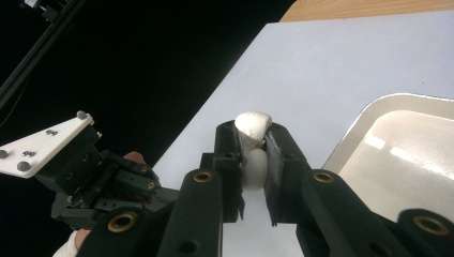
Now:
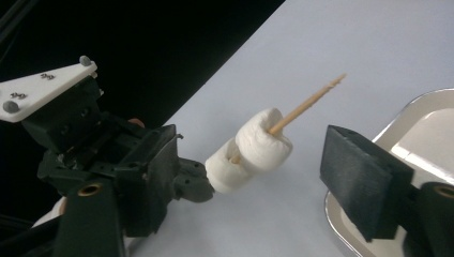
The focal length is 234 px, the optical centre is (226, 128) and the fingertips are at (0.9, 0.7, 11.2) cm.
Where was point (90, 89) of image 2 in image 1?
[89, 135]
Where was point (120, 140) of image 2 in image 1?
[119, 177]
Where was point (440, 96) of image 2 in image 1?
[386, 101]
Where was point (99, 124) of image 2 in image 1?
[100, 164]
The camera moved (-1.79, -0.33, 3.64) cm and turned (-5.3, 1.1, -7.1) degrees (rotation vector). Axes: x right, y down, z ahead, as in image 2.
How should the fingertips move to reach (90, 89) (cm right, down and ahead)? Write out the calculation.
Match in image 1: (89, 135)
Lens distortion: small
With the camera's turn undone = (89, 135) rotated by (5.3, -1.1, 7.1) degrees = (84, 96)
Disparity in y = 96 - 89 = 7 px, too small to triangulate
Estimated depth ≈ 17.1 cm
Right of the camera ≈ -10.1 cm
Down from the camera ≈ -2.9 cm
Offset = (right, down, depth) - fingertips = (-10.1, -2.9, 17.1) - (0.9, 0.7, 11.2) = (-11.0, -3.6, 5.9) cm
Between the fingers? no
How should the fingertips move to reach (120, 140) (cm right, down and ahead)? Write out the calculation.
Match in image 1: (119, 177)
Lens distortion: small
With the camera's turn undone = (119, 177) rotated by (5.3, -1.1, 7.1) degrees = (111, 141)
Disparity in x = 111 - 120 = -9 px, too small to triangulate
Estimated depth ≈ 18.4 cm
Right of the camera = (x - centre x) · depth / focal length = (120 - 226) · 18.4 / 234 = -8.3 cm
Down from the camera = (y - centre y) · depth / focal length = (140 - 128) · 18.4 / 234 = 0.9 cm
Offset = (right, down, depth) - fingertips = (-8.3, 0.9, 18.4) - (0.9, 0.7, 11.2) = (-9.2, 0.2, 7.2) cm
Between the fingers? no
